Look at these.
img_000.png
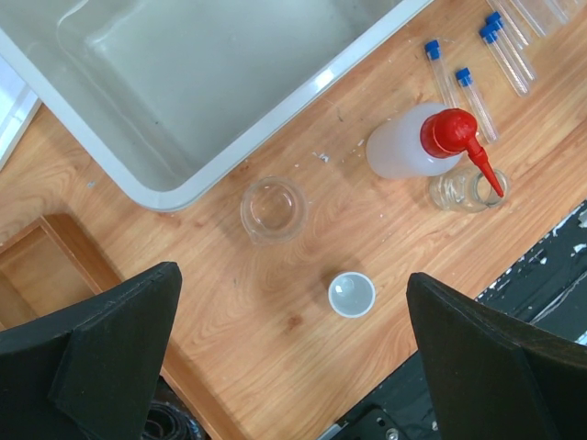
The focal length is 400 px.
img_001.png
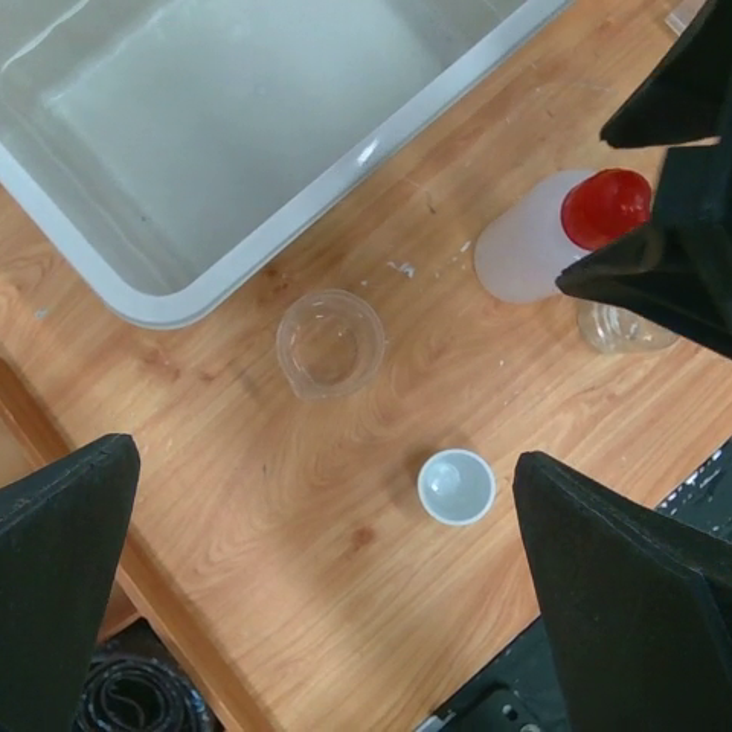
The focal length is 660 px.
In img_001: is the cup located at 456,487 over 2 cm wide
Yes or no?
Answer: yes
